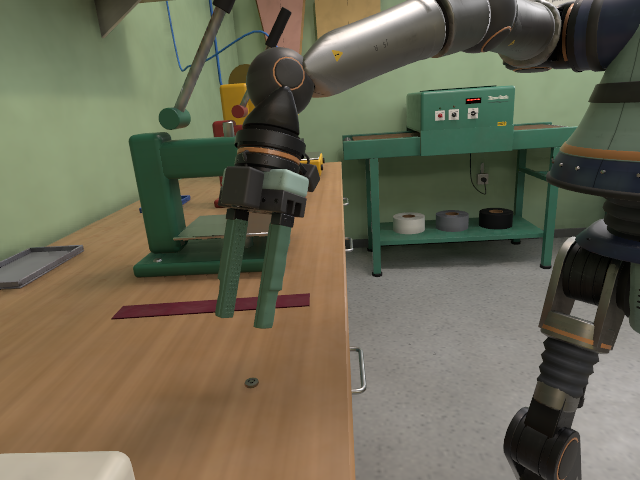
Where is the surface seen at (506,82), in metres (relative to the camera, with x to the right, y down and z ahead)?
(1.323, -1.117, 3.110)

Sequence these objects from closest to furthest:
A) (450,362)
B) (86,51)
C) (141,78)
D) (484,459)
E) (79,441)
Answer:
(79,441), (86,51), (484,459), (141,78), (450,362)

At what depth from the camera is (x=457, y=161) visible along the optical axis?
3.29 m

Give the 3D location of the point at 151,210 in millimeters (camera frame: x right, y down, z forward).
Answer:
(-298, -52, 776)

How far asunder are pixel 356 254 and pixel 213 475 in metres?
3.05

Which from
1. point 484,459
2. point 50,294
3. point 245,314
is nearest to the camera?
point 245,314

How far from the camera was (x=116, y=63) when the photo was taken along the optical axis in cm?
140.2

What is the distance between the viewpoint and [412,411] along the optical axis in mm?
1651

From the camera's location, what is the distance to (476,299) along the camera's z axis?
8.212ft

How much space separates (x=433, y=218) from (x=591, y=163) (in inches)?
110.25

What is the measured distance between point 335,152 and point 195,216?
2.25 m

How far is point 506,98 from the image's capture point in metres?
2.53

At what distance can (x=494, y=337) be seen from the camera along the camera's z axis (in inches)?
82.92

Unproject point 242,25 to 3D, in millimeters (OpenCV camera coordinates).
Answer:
(-542, -1500, 3067)

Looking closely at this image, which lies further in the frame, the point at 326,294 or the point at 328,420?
the point at 326,294

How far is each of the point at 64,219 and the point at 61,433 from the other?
84.3cm

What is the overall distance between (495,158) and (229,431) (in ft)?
10.81

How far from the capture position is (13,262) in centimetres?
88.9

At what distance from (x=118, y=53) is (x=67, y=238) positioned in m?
0.70

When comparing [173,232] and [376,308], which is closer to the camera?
[173,232]

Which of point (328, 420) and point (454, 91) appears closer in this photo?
point (328, 420)

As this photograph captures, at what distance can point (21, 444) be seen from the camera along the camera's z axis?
0.39 m

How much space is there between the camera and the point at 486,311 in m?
2.36
